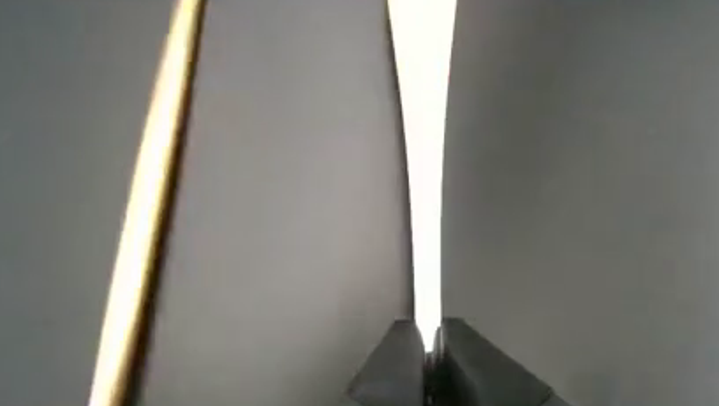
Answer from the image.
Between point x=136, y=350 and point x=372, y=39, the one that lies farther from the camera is point x=372, y=39.
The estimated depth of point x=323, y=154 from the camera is 5.6 inches.
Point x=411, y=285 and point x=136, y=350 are 2.5 inches apart.
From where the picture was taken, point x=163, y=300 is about 5.2 inches away.
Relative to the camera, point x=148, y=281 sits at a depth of 5.0 inches.
